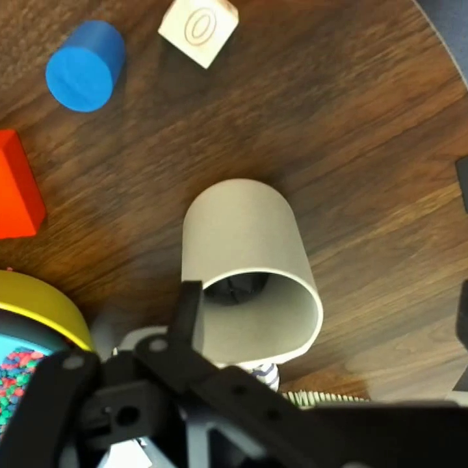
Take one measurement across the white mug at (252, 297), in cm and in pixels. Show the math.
Actual span ≈ 12.0 cm
Edge pixels: (231, 179), (264, 363)
Span in pixels = √((264 - 231)² + (363 - 179)²) = 187 px
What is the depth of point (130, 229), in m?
0.34
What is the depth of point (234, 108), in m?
0.30
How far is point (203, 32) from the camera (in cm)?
24.1
